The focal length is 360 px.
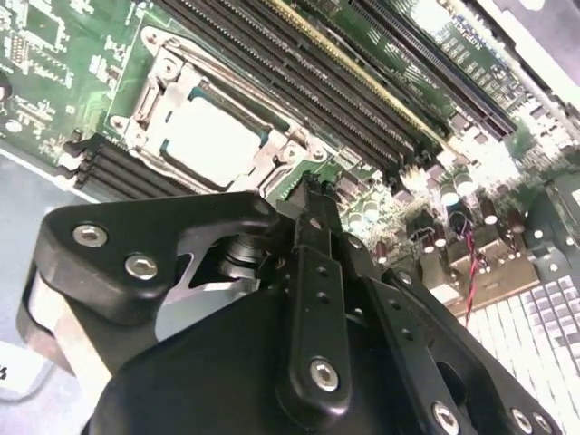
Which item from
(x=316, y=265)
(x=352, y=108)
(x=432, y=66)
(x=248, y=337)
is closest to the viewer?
(x=248, y=337)

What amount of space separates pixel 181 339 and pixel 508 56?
0.291 ft

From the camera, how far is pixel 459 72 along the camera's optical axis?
0.144 metres

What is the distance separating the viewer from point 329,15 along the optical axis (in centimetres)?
14.1

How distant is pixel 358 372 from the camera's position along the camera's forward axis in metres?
0.074

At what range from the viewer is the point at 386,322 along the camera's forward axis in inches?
3.25

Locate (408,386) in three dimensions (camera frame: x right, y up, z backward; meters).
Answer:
(0.022, -0.032, -0.067)

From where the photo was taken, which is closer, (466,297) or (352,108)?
(352,108)

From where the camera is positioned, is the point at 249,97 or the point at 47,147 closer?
the point at 249,97

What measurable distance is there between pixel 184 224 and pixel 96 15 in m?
0.128

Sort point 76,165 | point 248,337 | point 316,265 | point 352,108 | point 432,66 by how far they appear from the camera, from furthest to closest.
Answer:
1. point 76,165
2. point 352,108
3. point 432,66
4. point 316,265
5. point 248,337

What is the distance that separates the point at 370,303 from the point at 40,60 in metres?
0.193

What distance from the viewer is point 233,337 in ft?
0.228

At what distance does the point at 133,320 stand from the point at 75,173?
0.574 ft

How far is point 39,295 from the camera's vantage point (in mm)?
71

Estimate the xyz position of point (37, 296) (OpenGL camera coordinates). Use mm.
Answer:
(-51, -16, -72)

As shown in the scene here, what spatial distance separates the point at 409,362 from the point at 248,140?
13.3cm

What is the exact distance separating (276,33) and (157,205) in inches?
3.81

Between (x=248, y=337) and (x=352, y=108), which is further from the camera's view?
(x=352, y=108)

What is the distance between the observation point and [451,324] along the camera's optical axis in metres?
0.101

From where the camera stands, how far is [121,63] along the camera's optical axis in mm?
170

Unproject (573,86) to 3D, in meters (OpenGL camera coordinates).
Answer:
(0.062, 0.028, -0.077)

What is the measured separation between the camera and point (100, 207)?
0.254ft
